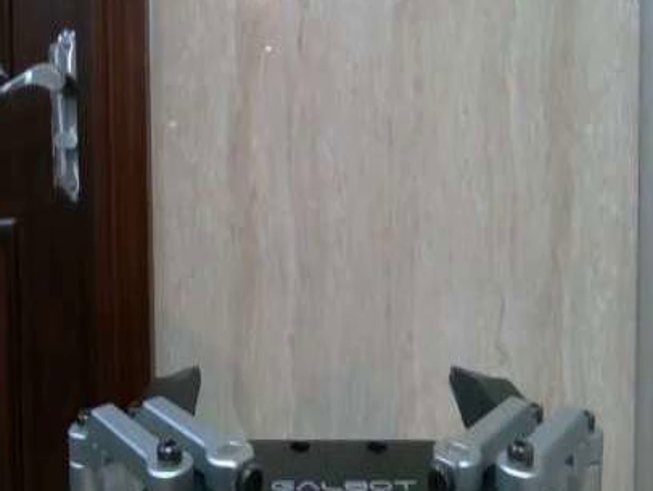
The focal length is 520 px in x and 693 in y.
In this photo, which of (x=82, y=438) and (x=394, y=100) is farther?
(x=394, y=100)

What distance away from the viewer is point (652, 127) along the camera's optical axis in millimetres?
543

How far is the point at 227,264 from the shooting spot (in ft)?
1.718

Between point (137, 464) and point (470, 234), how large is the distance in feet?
1.513

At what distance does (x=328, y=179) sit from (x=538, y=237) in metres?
0.222

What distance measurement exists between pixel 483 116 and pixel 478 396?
400 millimetres

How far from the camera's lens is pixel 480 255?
547 mm

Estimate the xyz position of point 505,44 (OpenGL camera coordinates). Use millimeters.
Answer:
(183, 155, -535)

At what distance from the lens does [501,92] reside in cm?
53.8

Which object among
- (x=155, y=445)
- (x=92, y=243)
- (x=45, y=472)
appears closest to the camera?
(x=155, y=445)

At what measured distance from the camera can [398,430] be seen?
21.77 inches

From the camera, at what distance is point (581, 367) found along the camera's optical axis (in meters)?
0.566

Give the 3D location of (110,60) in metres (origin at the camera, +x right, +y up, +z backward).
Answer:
(-0.209, 0.134, -0.486)

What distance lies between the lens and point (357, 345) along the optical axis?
54.2 cm

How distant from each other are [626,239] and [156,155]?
49.0cm

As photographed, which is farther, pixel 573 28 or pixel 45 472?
pixel 45 472

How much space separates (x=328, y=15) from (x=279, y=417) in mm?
310

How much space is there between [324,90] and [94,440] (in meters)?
0.415

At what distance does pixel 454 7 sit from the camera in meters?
0.528

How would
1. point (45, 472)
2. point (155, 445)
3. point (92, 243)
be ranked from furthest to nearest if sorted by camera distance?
point (45, 472) → point (92, 243) → point (155, 445)

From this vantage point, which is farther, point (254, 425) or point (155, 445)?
point (254, 425)

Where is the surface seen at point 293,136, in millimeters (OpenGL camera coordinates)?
(-34, 83, -521)

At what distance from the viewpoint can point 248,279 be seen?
527 millimetres
